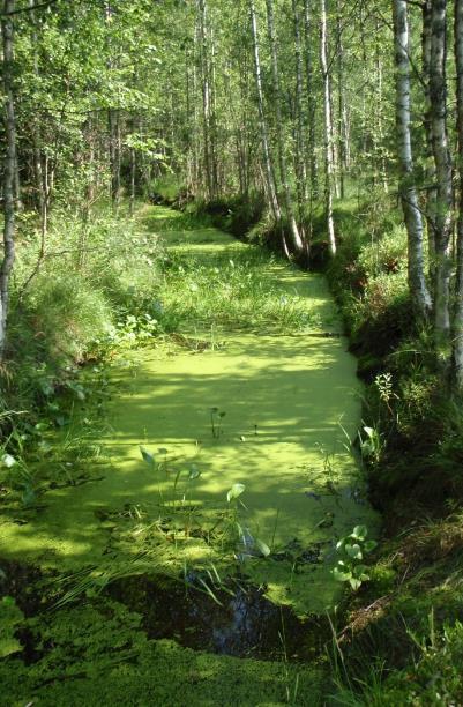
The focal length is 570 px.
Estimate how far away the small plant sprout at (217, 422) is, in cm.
457.0
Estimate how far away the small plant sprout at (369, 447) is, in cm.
392.4
